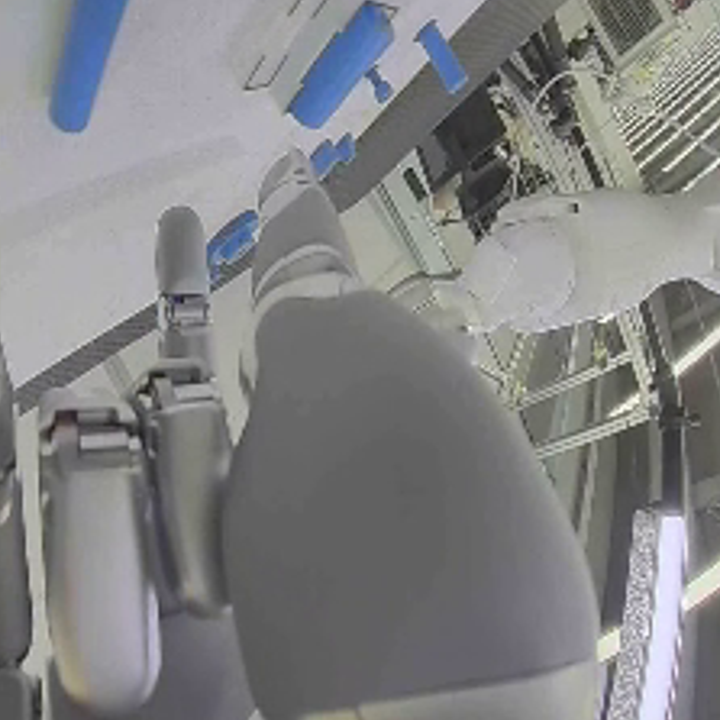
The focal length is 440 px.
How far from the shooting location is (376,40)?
0.179 meters

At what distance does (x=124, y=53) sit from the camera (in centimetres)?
11.6

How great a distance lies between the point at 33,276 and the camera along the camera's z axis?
0.185 metres

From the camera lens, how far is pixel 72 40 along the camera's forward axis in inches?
3.27

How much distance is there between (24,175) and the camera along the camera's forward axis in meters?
0.123

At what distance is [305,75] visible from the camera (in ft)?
0.645

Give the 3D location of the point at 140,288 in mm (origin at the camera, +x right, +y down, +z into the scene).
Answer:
(-192, -50, 346)

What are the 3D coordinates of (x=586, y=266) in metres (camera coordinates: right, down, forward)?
(0.231, -0.072, 0.412)

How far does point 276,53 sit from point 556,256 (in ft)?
1.093

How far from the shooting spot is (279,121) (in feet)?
0.845

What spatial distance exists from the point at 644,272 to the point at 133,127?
47.6 cm

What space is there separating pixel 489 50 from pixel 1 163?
0.566 m

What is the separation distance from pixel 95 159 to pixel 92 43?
0.078m

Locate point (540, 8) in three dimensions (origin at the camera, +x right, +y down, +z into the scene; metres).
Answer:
(0.255, -0.362, 0.485)

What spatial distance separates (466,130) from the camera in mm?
1949

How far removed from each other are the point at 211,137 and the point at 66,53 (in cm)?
13.3

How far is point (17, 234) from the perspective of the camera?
14.7 cm

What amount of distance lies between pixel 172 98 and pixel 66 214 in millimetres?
68
